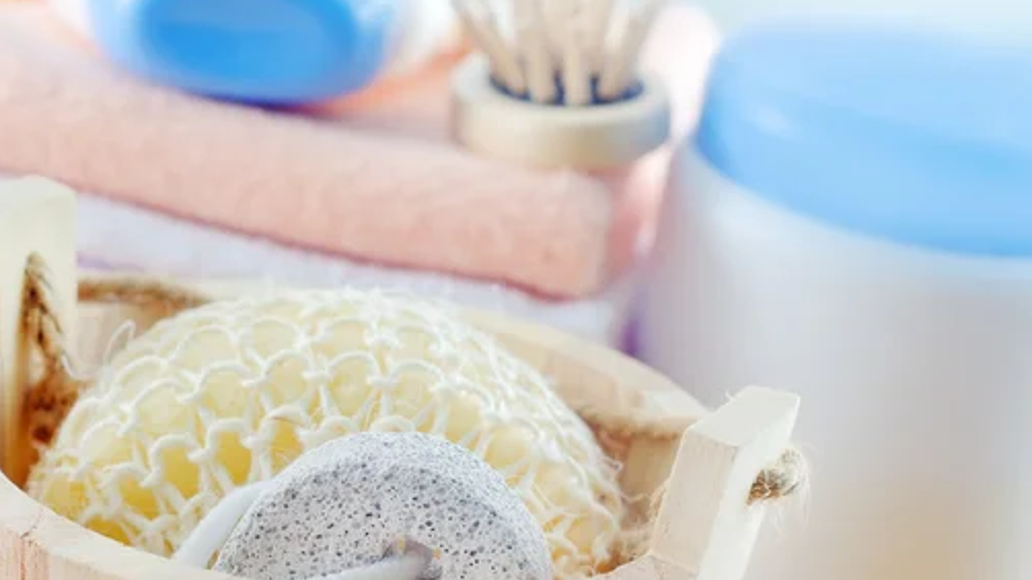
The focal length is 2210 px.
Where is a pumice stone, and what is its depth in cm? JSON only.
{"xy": [387, 515], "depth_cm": 48.8}
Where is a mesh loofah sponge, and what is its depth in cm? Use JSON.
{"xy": [305, 402], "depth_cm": 53.1}
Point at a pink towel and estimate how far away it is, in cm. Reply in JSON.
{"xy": [231, 155], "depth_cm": 70.8}
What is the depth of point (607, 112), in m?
0.712
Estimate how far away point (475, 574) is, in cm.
49.1
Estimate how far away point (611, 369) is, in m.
0.584
